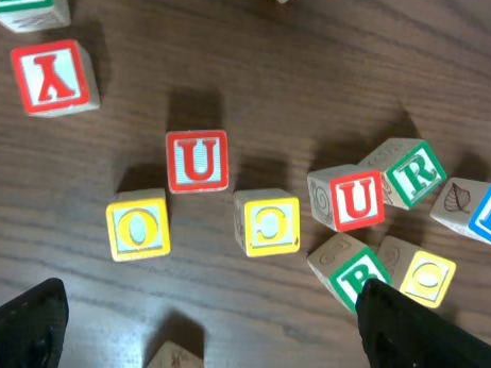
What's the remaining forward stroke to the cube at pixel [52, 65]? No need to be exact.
0.09 m
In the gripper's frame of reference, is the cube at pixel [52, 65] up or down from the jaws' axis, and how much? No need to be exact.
Up: 0.05 m
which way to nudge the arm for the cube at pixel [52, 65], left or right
Left
